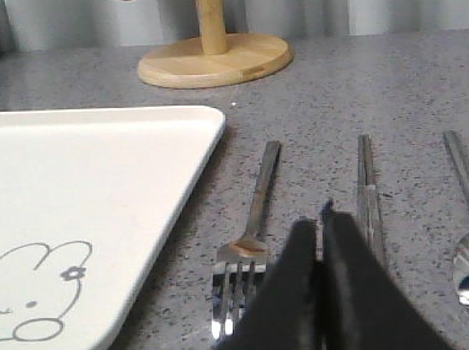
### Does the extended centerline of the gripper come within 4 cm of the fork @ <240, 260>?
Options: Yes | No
No

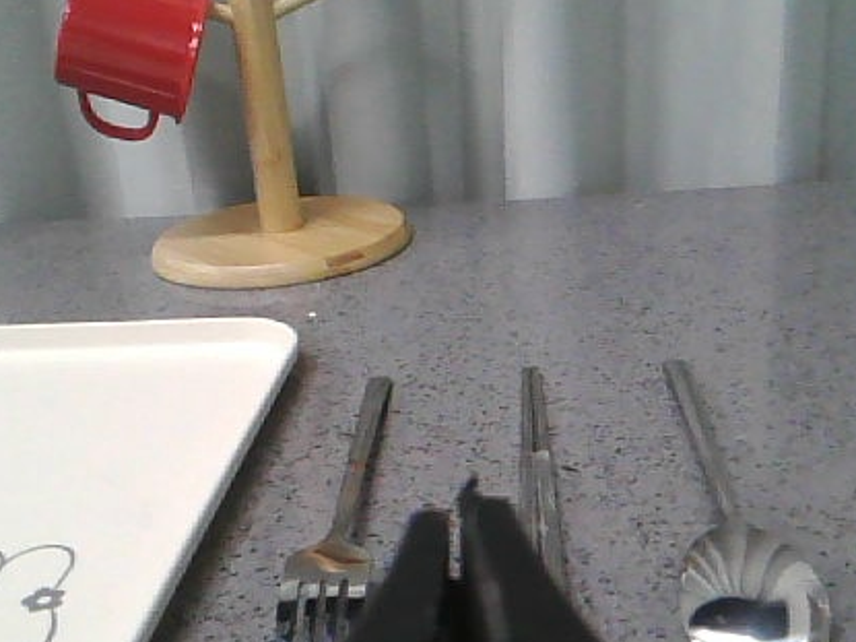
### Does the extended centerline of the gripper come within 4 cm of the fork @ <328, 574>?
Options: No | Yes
No

